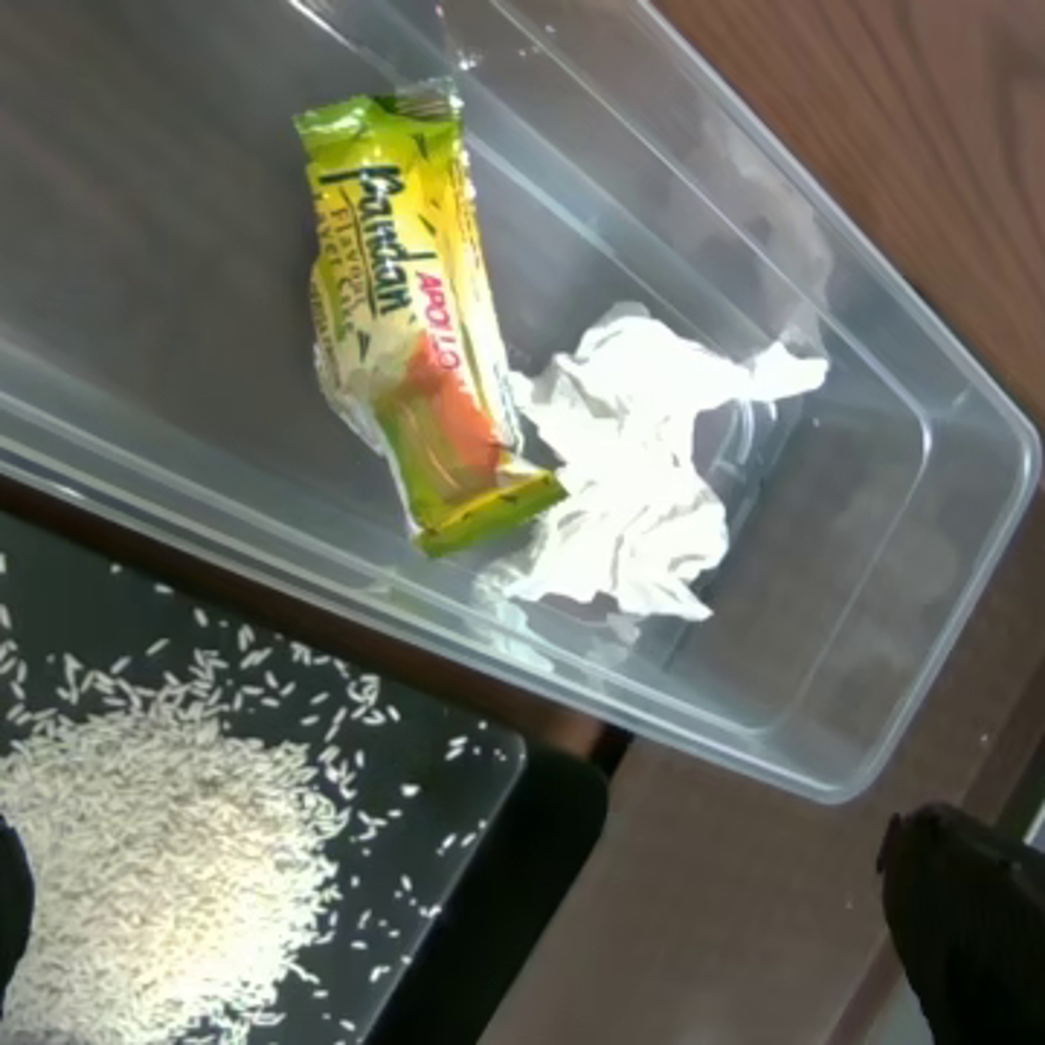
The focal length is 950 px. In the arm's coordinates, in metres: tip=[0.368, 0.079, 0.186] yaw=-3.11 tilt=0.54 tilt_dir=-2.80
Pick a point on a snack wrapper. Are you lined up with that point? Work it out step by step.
Snack wrapper: pixel (413, 349)
Spot straight below the gripper: (99, 466)
Gap right in the picture ~ 0.085 m
Gap up in the picture ~ 0.028 m
Picture right, in the arm's axes = (cos(yaw), sin(yaw)) = (cos(-3.11), sin(-3.11)) = (-1.000, -0.032)
Picture up, in the arm's axes = (-sin(yaw), cos(yaw)) = (0.032, -1.000)
Move = gap right * picture right + gap up * picture up = 0.085 * (-1.000, -0.032) + 0.028 * (0.032, -1.000) = (-0.084, -0.031) m
Target = tip + move = (0.368, 0.079) + (-0.084, -0.031) = (0.284, 0.048) m
Length of the move = sqrt((-0.084)**2 + (-0.031)**2) = 0.090 m
Lined up (within 0.02 m)? 0.090 >= 0.02, so no
